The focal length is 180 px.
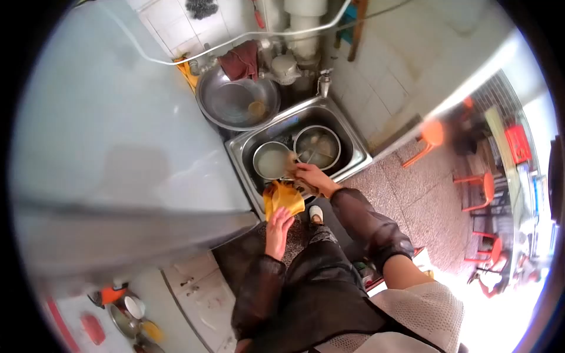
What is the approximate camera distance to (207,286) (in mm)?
884

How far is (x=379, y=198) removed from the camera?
132.4 centimetres

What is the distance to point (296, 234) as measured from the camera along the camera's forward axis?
1.322m

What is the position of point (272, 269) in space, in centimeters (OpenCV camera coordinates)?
(-3.7, 21.5, 40.2)

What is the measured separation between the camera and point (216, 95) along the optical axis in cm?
68.4

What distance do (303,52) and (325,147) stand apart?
428mm

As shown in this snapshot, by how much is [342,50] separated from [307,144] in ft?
1.434

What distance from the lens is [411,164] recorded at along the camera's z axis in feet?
4.430

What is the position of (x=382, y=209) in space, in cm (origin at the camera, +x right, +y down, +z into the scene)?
(75.6, 23.2, 130.2)

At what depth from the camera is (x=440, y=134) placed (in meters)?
0.906

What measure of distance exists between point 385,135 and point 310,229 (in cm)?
89.4

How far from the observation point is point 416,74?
27.8 cm

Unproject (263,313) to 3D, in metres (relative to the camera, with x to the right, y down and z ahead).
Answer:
(-0.057, 0.310, 0.338)

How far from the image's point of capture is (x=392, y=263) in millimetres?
286

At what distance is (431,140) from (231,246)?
1.670 meters

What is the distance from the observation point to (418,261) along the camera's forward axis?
0.771 m
